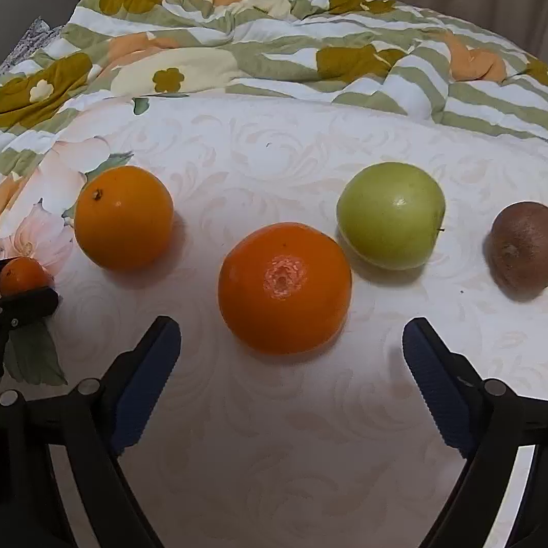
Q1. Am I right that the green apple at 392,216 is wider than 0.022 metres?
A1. Yes.

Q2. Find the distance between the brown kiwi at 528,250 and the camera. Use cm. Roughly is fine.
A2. 13 centimetres.

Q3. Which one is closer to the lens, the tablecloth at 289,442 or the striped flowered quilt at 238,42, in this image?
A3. The tablecloth.

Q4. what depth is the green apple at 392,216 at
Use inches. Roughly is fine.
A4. 5 inches.

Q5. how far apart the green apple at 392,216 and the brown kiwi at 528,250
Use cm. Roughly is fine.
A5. 8 centimetres.

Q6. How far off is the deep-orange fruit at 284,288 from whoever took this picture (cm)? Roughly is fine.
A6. 12 centimetres.

